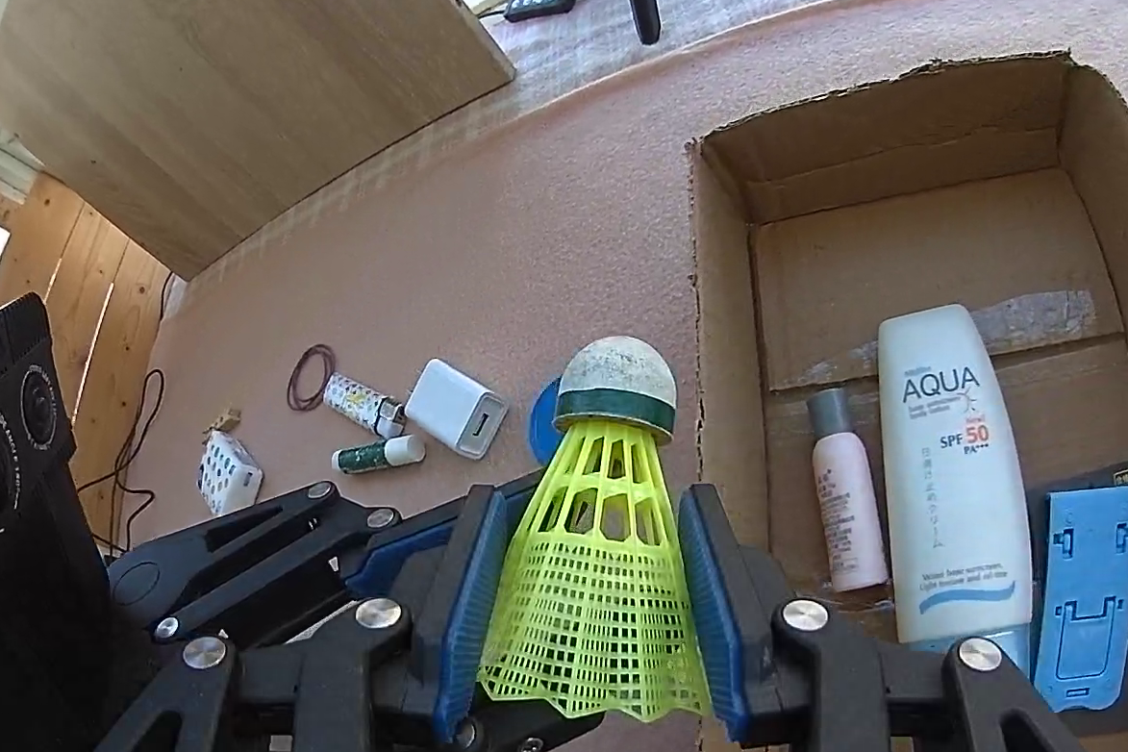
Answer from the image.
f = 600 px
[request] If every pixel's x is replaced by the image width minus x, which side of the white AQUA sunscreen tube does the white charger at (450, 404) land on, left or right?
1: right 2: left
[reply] 1
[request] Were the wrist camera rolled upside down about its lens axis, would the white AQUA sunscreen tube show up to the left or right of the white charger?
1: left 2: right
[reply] 1
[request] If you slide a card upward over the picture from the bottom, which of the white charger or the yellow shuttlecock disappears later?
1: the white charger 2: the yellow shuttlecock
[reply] 1
